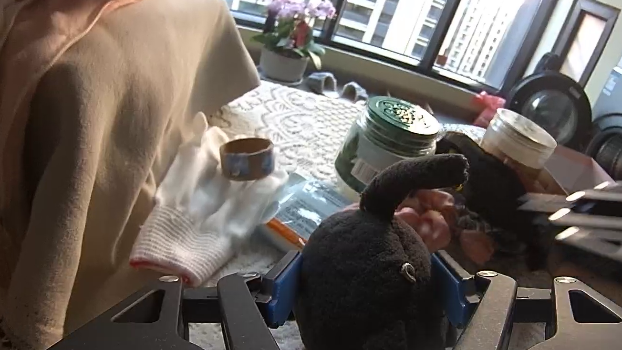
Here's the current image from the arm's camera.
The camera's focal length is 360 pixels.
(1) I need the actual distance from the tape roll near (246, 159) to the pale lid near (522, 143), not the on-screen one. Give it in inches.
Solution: 10.1
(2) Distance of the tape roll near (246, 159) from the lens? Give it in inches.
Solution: 10.3
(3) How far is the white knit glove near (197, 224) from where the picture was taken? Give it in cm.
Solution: 21.5
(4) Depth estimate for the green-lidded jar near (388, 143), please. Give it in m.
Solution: 0.284
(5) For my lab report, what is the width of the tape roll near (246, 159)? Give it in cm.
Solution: 4.4
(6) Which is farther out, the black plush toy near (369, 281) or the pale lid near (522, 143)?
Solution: pale lid
